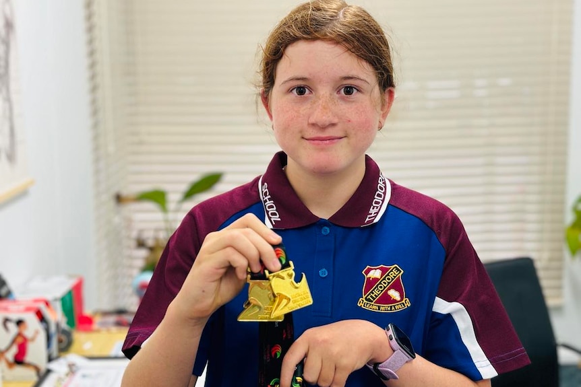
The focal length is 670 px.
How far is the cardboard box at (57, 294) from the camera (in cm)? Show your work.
Edge pixels: (16, 297), (83, 297)
Real span ≈ 20.4 cm
Apparent span = 83 − 16 = 67 px
Depth = focal length × real span ÷ apparent span = 670 × 20.4 ÷ 67 = 204.0 cm
